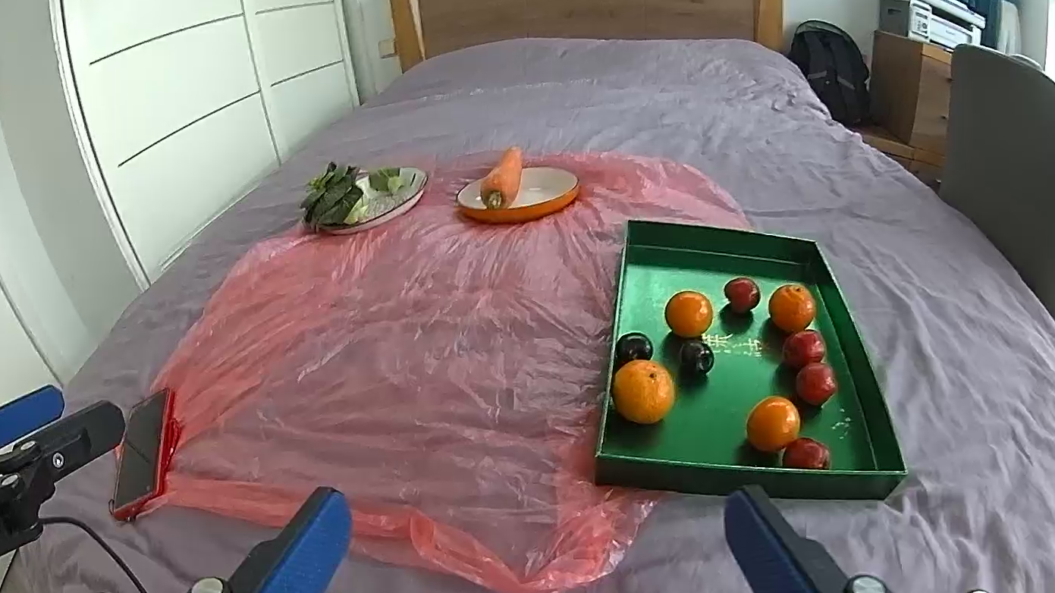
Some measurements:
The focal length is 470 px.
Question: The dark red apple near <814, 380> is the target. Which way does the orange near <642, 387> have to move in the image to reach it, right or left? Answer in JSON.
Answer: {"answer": "right"}

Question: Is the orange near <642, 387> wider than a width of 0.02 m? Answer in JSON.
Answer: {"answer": true}

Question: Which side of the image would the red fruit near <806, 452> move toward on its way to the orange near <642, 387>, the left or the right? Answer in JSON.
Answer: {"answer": "left"}

